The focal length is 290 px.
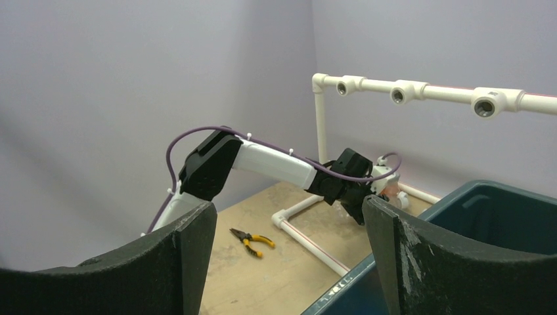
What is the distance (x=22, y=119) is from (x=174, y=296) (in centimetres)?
72.7

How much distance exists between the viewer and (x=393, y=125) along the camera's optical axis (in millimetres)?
809

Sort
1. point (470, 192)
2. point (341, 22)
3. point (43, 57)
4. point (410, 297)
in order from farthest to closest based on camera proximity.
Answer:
point (341, 22), point (43, 57), point (470, 192), point (410, 297)

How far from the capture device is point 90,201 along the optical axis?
71.5 cm

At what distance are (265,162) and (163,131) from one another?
0.40m

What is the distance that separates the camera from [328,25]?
89.3 cm

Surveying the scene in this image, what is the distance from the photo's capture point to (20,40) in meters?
0.57

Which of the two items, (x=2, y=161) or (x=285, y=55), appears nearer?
(x=2, y=161)

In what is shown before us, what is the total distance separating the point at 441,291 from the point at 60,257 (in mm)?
900

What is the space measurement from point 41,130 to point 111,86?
0.17m

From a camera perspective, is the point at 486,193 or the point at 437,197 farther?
the point at 437,197

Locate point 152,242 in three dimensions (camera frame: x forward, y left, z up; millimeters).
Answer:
(95, 44, -27)

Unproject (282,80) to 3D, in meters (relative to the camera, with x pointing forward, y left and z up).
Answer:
(0.958, 0.005, 0.271)

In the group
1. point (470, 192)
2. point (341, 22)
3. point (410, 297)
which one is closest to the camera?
point (410, 297)

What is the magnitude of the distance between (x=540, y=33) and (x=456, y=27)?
0.15 metres

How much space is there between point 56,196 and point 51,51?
0.33m

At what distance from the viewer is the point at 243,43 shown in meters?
0.84

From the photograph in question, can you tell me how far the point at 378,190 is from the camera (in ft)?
2.04

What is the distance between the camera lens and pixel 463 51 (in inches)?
24.25

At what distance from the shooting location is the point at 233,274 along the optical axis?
675 mm

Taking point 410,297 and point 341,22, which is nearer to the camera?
point 410,297

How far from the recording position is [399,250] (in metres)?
0.10

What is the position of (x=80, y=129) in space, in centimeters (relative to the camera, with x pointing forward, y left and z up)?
(66.2, 47.7, 7.4)
